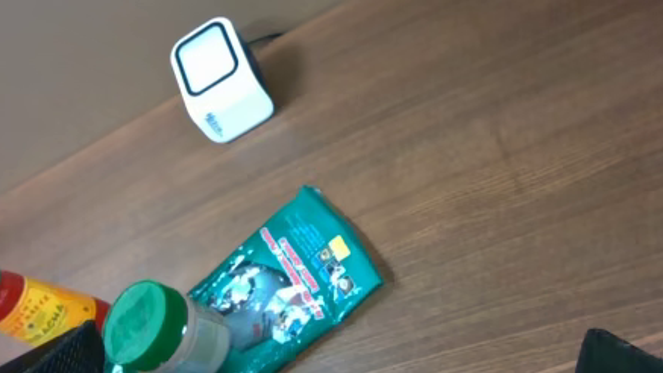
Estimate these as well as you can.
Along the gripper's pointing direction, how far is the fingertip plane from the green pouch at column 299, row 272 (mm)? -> about 275 mm
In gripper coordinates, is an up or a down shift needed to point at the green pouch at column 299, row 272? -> down
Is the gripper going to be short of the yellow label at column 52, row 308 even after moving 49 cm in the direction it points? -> no
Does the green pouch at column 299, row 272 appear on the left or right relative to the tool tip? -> left
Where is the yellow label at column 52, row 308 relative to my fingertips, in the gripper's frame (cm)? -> left: 25.3 cm / down: 21.5 cm / forward: 26.6 cm
